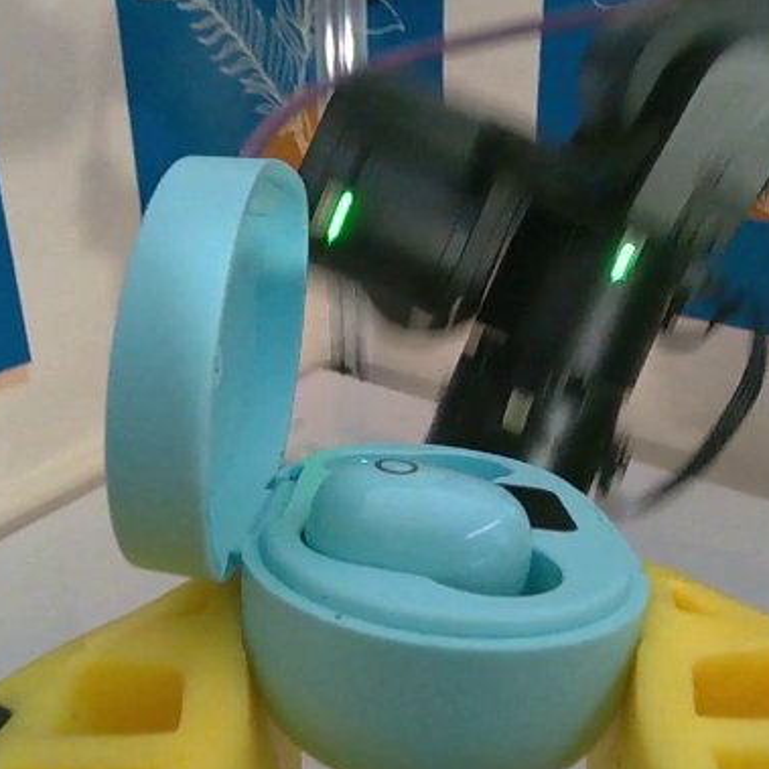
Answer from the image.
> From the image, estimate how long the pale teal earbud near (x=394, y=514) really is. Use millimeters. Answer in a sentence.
The real-world length of the pale teal earbud near (x=394, y=514) comes to approximately 20 mm.
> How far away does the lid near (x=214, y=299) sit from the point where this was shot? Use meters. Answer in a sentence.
Measured from the camera, the lid near (x=214, y=299) is 0.060 m away.
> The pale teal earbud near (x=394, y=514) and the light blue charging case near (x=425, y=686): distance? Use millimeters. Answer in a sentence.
From the pale teal earbud near (x=394, y=514) to the light blue charging case near (x=425, y=686) it is 15 mm.
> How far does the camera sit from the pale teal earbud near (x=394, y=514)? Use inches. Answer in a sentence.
Looking through the camera, the pale teal earbud near (x=394, y=514) is about 2.8 in away.
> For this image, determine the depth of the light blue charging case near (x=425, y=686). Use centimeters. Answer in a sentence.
In camera coordinates, the light blue charging case near (x=425, y=686) has a depth of 6.0 cm.
